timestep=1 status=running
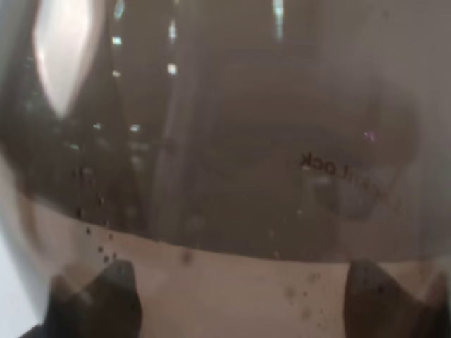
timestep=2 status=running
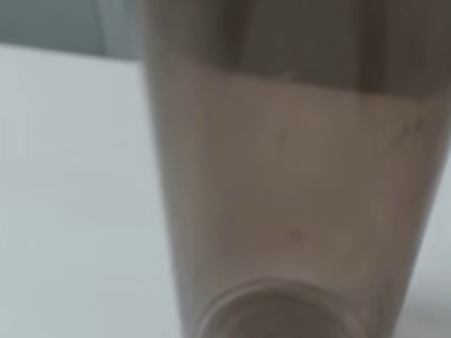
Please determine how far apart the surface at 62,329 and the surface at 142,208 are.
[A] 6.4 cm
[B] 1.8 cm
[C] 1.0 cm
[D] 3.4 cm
[A]
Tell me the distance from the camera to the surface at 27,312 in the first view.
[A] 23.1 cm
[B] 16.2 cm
[A]
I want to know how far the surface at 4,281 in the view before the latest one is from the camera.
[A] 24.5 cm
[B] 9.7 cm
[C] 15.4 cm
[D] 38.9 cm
[A]
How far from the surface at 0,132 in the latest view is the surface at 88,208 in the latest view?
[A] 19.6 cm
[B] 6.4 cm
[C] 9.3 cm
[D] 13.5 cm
[B]
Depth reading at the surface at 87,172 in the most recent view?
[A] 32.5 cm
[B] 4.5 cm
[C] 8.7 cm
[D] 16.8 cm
[A]
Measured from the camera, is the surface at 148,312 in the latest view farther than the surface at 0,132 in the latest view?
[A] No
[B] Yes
[A]
